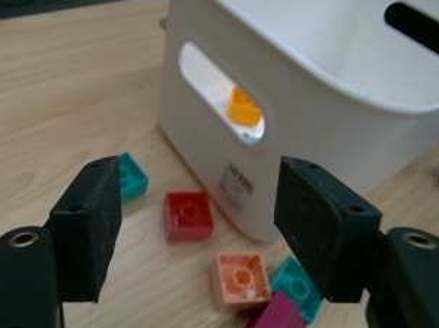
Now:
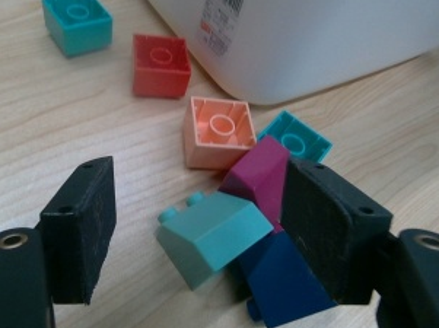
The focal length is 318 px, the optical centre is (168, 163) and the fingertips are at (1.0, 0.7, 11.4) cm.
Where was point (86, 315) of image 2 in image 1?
out of view
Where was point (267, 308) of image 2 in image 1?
out of view
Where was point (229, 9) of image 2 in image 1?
[243, 187]
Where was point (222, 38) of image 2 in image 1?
[238, 202]
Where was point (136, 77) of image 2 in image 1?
[170, 231]
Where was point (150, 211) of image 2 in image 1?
out of view
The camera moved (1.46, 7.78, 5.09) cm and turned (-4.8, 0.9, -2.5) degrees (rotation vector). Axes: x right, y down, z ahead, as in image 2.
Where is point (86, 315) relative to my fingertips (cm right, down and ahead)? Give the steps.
Match in image 1: out of view, so can't triangulate
Depth ≈ 12.3 cm
Right of the camera = (x − centre x) × depth / focal length = (86 − 168) × 12.3 / 318 = -3.2 cm
Down from the camera = (y − centre y) × depth / focal length = (315 − 163) × 12.3 / 318 = 5.9 cm
Offset = (right, down, depth) − fingertips = (-3.2, 5.9, 12.3) − (1.0, 0.7, 11.4) = (-4.2, 5.2, 0.9) cm
If I closed now, would that point be between the fingertips? no
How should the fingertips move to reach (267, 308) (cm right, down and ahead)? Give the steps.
Match in image 1: out of view, so can't triangulate
Depth ≈ 12.1 cm
Right of the camera = (x − centre x) × depth / focal length = (267 − 168) × 12.1 / 318 = 3.8 cm
Down from the camera = (y − centre y) × depth / focal length = (308 − 163) × 12.1 / 318 = 5.5 cm
Offset = (right, down, depth) − fingertips = (3.8, 5.5, 12.1) − (1.0, 0.7, 11.4) = (2.8, 4.8, 0.7) cm
If I closed now, would that point be between the fingertips? no
